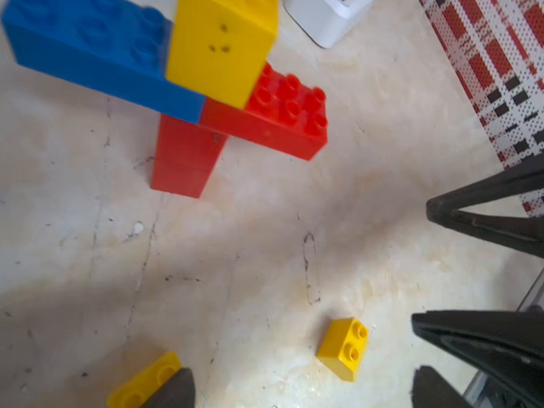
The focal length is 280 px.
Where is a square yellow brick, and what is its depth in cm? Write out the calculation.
Pixel: (224, 30)
Opposite edges: (171, 34), (270, 48)
Size in pixels = sqrt((270 - 171)^2 + (48 - 34)^2) = 100 px
Physical size ≈ 3.4 cm
Depth = focal length * physical size / size in pixels = 280 * 3.4 / 100 = 9.5 cm
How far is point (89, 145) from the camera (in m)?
0.175
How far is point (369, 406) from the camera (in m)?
0.221
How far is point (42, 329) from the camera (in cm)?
13.9
